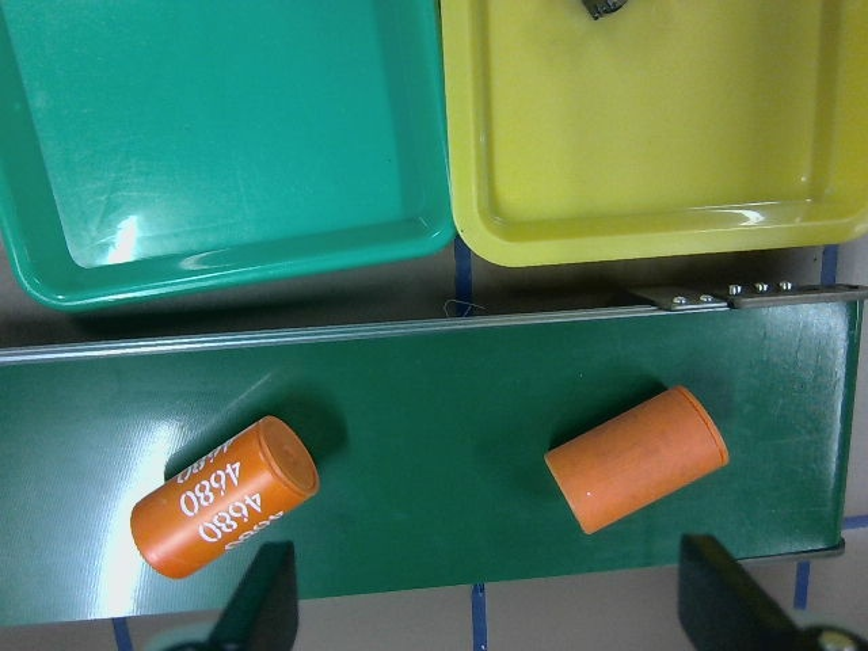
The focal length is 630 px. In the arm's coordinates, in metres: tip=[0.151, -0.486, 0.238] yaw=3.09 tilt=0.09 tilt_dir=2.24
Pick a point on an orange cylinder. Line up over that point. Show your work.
Orange cylinder: at (251, 480)
Where the gripper would land: (440, 384)
Error right in the image ≈ -0.091 m
Error up in the image ≈ -0.035 m
Image right, in the arm's axes = (cos(yaw), sin(yaw)) = (cos(3.09), sin(3.09)) = (-0.999, 0.052)
Image up, in the arm's axes = (-sin(yaw), cos(yaw)) = (-0.052, -0.999)
Move = error right · image right + error up · image up = -0.091 · (-0.999, 0.052) + (-0.035) · (-0.052, -0.999) = (0.093, 0.030) m
Target = tip + move = (0.151, -0.486) + (0.093, 0.030) = (0.244, -0.456) m
Length of the move = √(0.093² + 0.030²) = 0.098 m
Lined up before moving (within 0.02 m)? 0.098 ≥ 0.02, so no
